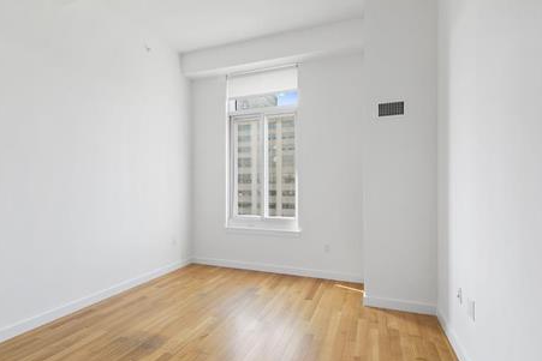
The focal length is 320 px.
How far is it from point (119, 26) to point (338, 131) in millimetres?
2834

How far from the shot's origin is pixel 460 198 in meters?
2.24

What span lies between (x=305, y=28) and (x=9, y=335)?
169 inches

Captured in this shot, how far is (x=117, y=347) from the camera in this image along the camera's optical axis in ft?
7.53

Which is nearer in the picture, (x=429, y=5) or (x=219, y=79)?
(x=429, y=5)

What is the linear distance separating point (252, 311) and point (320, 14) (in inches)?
130

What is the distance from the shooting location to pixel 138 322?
2.74 meters

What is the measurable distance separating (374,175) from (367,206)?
1.04 feet

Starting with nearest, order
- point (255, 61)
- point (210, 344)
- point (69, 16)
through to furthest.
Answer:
point (210, 344)
point (69, 16)
point (255, 61)

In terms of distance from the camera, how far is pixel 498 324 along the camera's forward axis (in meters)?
1.55

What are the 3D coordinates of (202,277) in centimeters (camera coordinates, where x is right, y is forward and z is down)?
(-91, 408, 128)

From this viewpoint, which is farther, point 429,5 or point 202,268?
point 202,268

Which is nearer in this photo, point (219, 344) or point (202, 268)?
point (219, 344)

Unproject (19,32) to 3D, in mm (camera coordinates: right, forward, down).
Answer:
(-2071, 2575, -1213)

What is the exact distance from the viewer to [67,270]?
2918 millimetres

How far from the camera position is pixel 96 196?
325 cm

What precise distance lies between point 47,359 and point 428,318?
308 centimetres

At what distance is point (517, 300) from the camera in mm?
1345

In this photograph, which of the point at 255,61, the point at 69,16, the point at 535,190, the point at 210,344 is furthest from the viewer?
the point at 255,61

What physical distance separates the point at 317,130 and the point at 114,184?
2561mm

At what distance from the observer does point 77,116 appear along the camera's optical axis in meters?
3.05

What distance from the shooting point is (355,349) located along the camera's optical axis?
2293 mm

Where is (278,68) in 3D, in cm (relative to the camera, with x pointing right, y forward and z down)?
(9, 443, -153)
